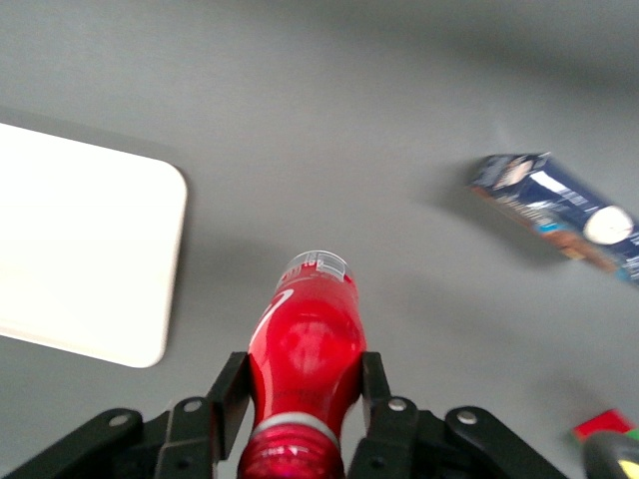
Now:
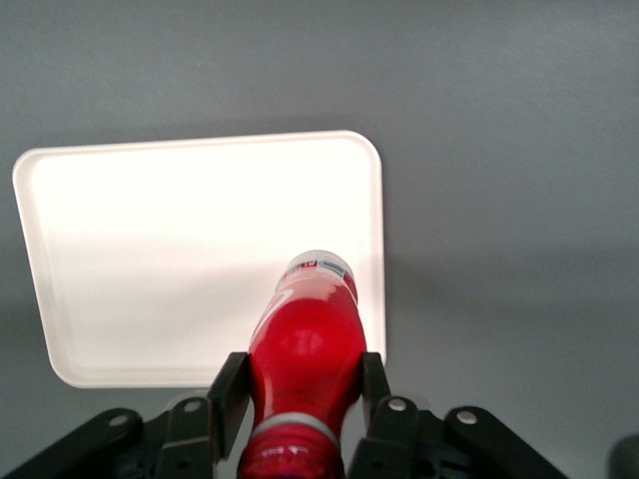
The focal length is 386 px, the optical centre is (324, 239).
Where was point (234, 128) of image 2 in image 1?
[77, 131]
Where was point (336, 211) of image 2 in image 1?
[147, 223]
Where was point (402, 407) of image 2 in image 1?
on the gripper
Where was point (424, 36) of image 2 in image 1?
[246, 103]
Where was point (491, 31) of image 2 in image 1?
[300, 114]
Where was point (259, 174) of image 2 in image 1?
[90, 175]
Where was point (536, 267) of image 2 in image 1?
hidden
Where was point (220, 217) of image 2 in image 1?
[51, 201]
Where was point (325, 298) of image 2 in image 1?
moved
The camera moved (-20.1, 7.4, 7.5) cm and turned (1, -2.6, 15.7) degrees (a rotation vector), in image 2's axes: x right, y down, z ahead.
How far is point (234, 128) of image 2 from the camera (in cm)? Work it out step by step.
In image 1: (77, 131)
Lens distortion: small
Corrected for the turn = (77, 131) rotated by (-1, 2.6, -15.7) degrees = (83, 207)
Shift in x = 83 − 234 = -151 px
Pixels from centre = 83 − 324 = -241 px
Depth = (focal length × move right − pixels from centre × move ahead) ÷ shift = (386 × (-20.1) − (-241) × 7.5) ÷ (-151) = (-7758.6 − (-1807.5)) ÷ (-151) = -5951.1 ÷ (-151) = 39.4 cm
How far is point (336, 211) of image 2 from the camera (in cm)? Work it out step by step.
In image 1: (147, 223)
Lens distortion: small
Corrected for the turn = (147, 223) rotated by (-1, 2.6, -15.7) degrees = (171, 275)
Shift in x = 171 − 336 = -165 px
Pixels from centre = 171 − 324 = -153 px
Depth = (focal length × move right − pixels from centre × move ahead) ÷ shift = (386 × (-20.1) − (-153) × 7.5) ÷ (-165) = (-7758.6 − (-1147.5)) ÷ (-165) = -6611.1 ÷ (-165) = 40.1 cm
